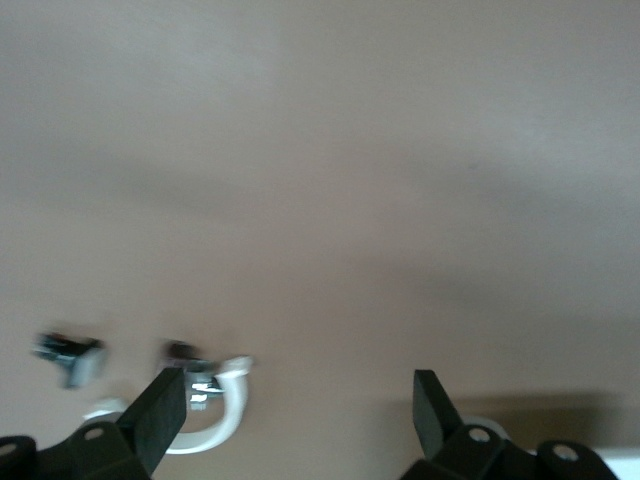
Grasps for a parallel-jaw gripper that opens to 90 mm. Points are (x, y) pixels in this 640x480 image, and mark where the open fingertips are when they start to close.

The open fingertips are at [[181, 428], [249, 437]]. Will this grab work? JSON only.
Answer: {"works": false, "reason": "slips"}

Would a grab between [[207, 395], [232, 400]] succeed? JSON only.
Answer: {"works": false, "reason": "too_narrow"}

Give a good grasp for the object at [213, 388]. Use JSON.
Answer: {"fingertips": [[186, 394], [253, 398]]}

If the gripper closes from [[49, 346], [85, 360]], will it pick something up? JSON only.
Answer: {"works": false, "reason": "too_narrow"}

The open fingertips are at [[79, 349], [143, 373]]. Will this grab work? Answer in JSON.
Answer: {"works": false, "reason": "finger_hits_object"}

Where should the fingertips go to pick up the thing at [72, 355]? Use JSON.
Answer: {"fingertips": [[27, 340], [106, 367]]}

